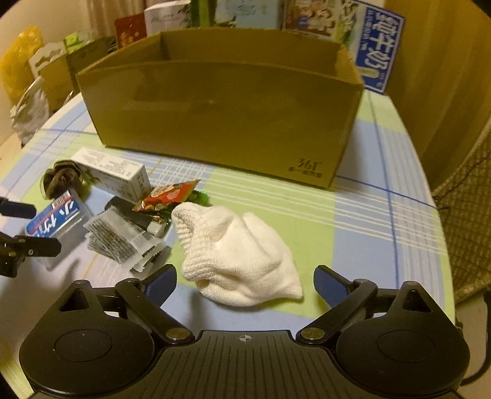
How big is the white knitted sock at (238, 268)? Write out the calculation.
True size ~ 7.5 cm
Opposite edges: (230, 210), (244, 307)
Size in pixels = sqrt((244 - 230)**2 + (307 - 210)**2) = 98 px
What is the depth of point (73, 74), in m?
0.761
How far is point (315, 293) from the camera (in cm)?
18.5
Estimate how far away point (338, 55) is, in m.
0.277
